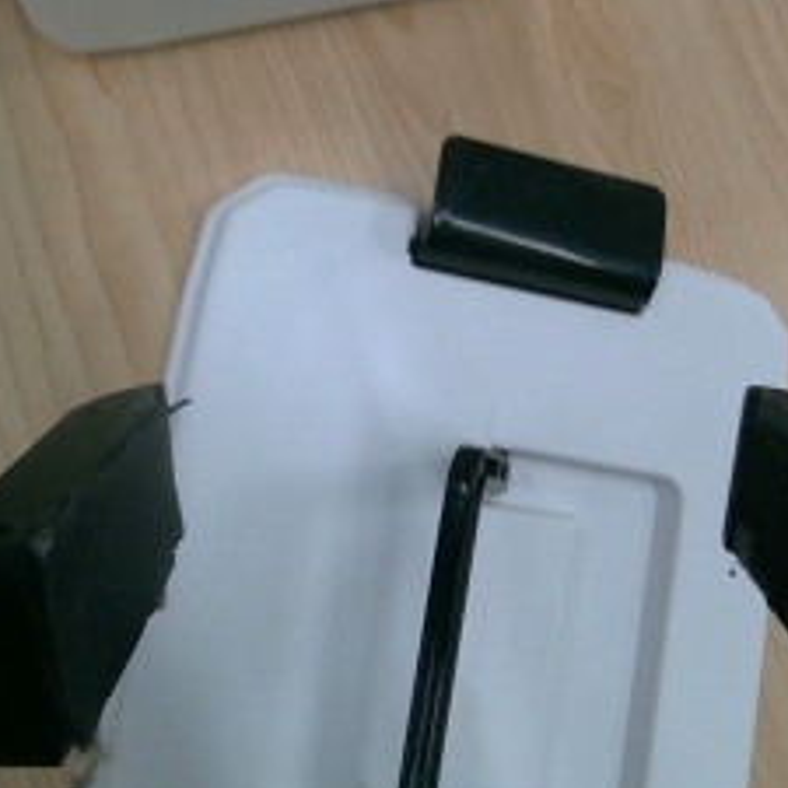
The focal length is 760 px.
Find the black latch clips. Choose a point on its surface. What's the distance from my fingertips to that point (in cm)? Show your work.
Where the fingertips would meet: at (450, 446), depth: about 11.2 cm
Black latch clips: at (544, 225), depth: about 20.1 cm
Forward = object depth - fingertip depth = 20.1 - 11.2 = 8.9 cm
Right of the fingertips: about 3.2 cm
Down from the fingertips: about -5.2 cm
Straight-line distance = sqrt(forward^2 + right^2 + down^2) = sqrt(8.9^2 + 3.2^2 + (-5.2)^2) = 10.8 cm
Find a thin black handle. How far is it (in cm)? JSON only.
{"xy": [446, 646], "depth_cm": 17.6}
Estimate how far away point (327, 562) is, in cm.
19.3
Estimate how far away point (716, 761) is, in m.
0.215
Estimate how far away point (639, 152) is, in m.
0.252
